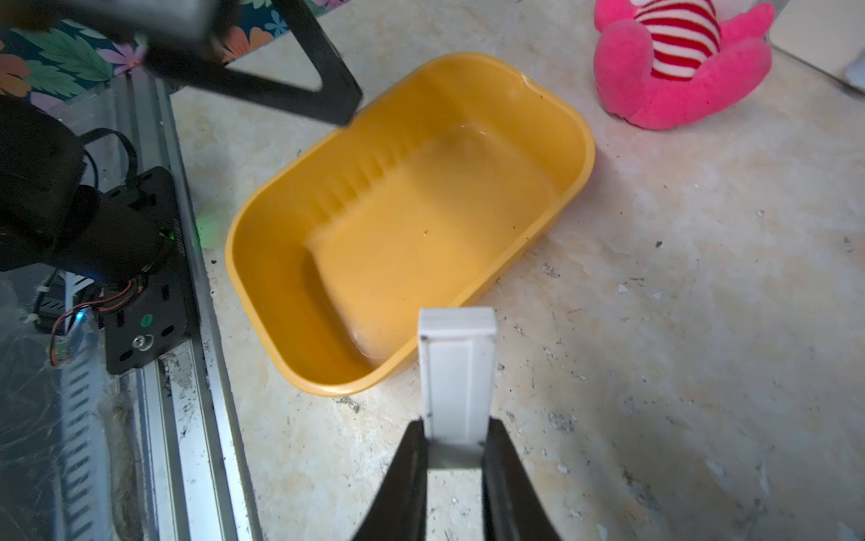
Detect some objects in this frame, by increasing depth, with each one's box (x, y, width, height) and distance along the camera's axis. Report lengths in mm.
1. pink plush toy: [594, 0, 180, 129]; 221 mm
2. yellow plastic bin: [226, 53, 369, 343]; 274 mm

